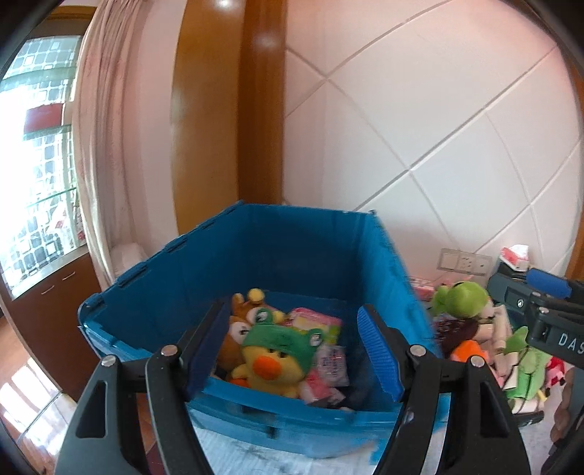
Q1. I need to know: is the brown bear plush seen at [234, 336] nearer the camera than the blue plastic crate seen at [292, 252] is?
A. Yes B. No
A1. A

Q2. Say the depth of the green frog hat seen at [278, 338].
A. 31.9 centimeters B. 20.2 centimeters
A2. A

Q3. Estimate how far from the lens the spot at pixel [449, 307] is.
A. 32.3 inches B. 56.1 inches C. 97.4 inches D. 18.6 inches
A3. D

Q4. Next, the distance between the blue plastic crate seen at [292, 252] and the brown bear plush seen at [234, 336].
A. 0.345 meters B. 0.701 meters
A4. A

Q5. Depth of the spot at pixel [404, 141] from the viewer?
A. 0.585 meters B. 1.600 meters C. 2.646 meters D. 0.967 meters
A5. A

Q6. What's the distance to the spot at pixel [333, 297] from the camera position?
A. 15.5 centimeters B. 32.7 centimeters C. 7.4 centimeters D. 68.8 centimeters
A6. D

